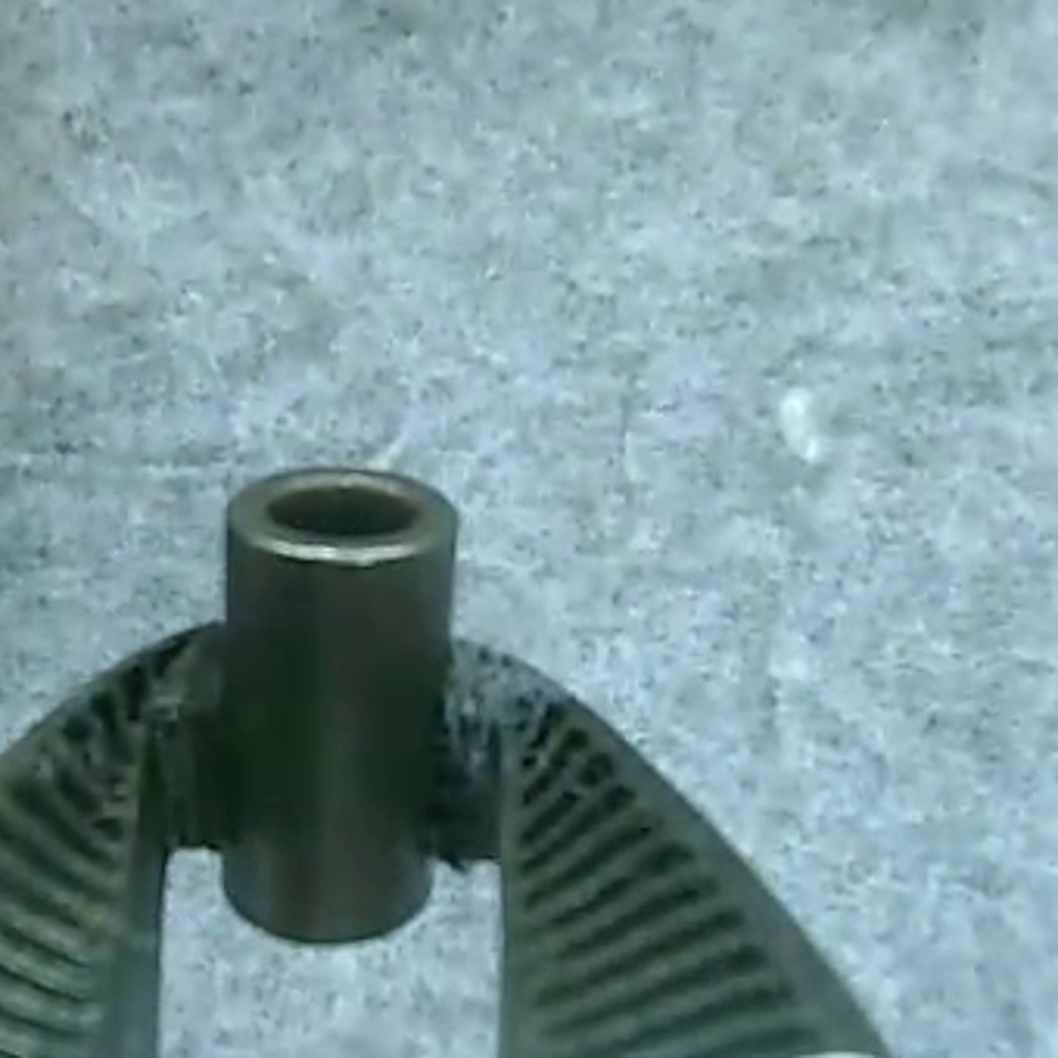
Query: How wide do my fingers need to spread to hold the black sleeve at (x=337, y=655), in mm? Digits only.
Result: 17
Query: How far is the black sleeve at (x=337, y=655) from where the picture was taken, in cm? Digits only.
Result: 10.4
